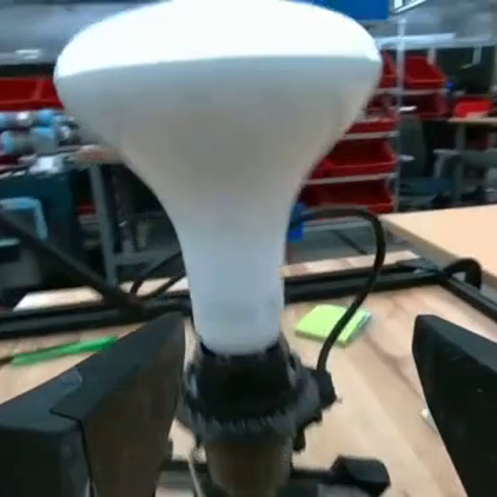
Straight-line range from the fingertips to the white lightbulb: 2.8 inches.
